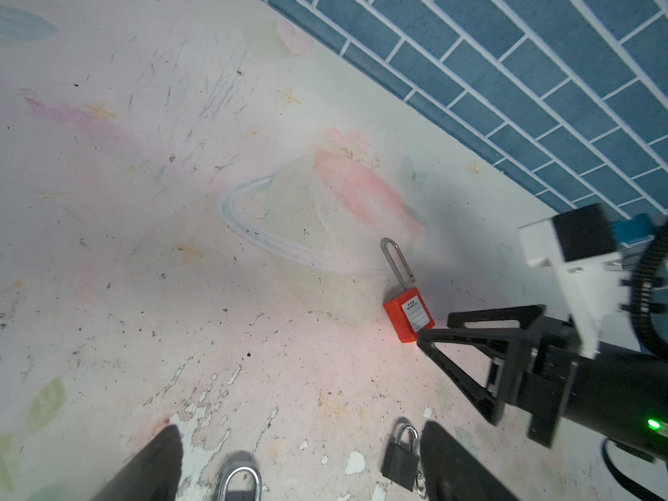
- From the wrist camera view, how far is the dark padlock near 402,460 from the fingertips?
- The dark padlock near 402,460 is 0.224 metres away.
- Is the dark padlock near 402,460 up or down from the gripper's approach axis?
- You'd move down.
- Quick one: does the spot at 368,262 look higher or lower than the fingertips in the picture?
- The spot at 368,262 is higher in the picture.
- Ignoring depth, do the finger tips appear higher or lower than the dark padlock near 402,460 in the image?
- In the image, the finger tips appear higher than the dark padlock near 402,460.
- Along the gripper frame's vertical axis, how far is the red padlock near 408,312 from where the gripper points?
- You'd move 0.081 metres down.
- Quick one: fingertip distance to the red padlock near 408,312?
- The gap is 0.236 metres.
